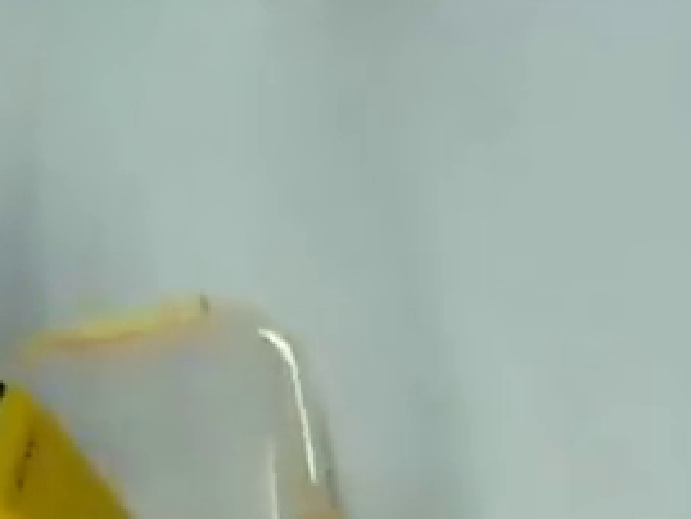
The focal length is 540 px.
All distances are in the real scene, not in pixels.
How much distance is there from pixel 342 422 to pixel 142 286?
0.353ft

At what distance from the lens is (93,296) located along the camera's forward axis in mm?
227

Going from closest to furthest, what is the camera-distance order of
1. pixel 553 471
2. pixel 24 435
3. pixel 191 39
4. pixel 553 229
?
pixel 24 435 < pixel 553 471 < pixel 553 229 < pixel 191 39

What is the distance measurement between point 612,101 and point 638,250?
0.336 ft

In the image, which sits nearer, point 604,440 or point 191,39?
point 604,440

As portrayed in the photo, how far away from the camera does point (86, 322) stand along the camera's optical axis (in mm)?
221

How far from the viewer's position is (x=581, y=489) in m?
0.19

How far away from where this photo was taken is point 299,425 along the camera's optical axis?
201 mm

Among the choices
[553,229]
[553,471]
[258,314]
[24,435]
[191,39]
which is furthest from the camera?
[191,39]

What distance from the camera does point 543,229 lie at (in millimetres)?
242

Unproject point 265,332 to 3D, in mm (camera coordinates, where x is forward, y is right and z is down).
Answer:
(219, -33, 30)

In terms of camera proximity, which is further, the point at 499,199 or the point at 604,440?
the point at 499,199

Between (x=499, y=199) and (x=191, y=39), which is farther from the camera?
(x=191, y=39)

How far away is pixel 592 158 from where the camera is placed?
264 mm

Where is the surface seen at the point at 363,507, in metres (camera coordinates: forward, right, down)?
(0.185, 0.009, 0.091)

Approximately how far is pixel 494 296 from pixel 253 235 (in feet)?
0.36

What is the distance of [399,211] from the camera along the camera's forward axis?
0.25m

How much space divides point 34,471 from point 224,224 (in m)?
0.17

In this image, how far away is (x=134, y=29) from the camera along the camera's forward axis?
0.32m

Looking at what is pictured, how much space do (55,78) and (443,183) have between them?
0.832ft

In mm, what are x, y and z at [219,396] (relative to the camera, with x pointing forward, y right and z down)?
(205, -50, 55)

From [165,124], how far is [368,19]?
0.470 ft

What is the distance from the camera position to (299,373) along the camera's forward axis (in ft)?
0.69
